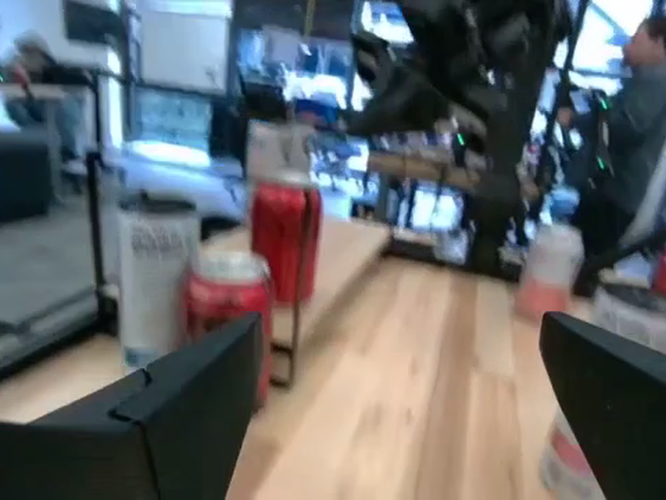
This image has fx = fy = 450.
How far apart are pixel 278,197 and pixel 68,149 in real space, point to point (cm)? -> about 394.4 centimeters
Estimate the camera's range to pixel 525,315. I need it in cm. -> about 62.0 centimeters
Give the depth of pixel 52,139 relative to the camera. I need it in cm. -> about 327.4 centimeters
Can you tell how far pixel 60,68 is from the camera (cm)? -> about 357.6 centimeters
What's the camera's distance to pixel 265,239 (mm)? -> about 400 millimeters
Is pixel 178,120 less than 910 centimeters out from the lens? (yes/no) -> yes
